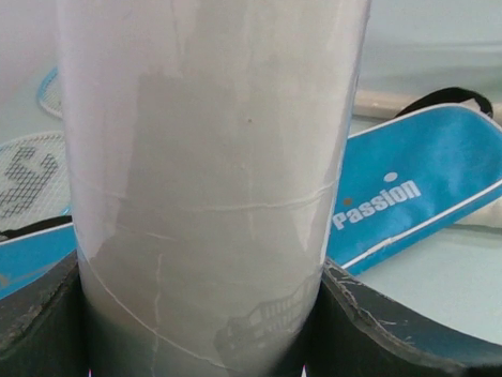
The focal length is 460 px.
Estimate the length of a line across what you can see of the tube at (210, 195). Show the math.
Real size ≈ 5.3 cm
Edge pixels: (72, 195), (334, 195)
Size in pixels = 334 - 72 = 262 px
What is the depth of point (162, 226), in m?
0.08
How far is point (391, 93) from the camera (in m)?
0.49
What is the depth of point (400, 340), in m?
0.07
